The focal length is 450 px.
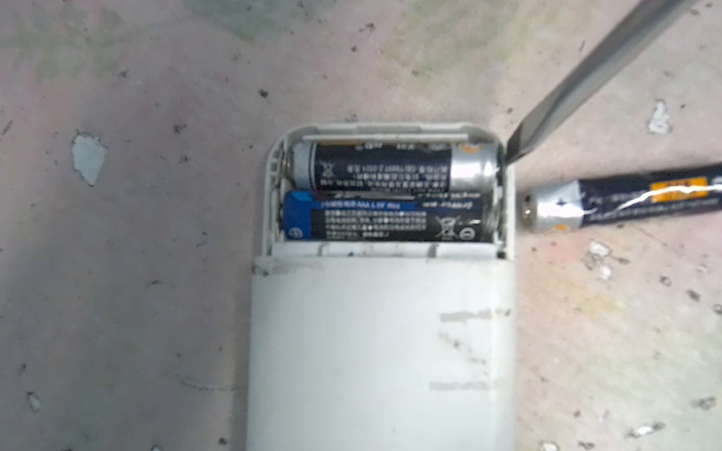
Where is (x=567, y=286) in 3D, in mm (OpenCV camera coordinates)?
(46, 13, 97)

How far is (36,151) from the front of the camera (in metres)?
0.124

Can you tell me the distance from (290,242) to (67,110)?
0.077m

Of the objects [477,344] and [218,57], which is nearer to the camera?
[477,344]

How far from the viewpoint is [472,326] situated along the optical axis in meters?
0.081

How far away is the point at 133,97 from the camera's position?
12.3cm

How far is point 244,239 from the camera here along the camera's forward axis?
111mm

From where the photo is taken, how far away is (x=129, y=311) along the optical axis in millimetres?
112

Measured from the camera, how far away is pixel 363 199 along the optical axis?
9.4 cm

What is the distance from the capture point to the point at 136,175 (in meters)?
0.118

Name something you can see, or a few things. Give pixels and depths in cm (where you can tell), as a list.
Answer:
- batteries (386, 170): 9.5 cm
- remote (376, 395)

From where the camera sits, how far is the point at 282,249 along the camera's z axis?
0.093 meters

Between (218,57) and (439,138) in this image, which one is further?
(218,57)

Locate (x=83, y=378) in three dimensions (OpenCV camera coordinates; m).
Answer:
(-0.070, 0.037, 0.111)

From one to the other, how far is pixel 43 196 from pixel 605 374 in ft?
0.475

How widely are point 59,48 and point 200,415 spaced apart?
9.9 centimetres

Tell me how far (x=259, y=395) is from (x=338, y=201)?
0.040 m

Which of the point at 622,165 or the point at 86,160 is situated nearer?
the point at 622,165
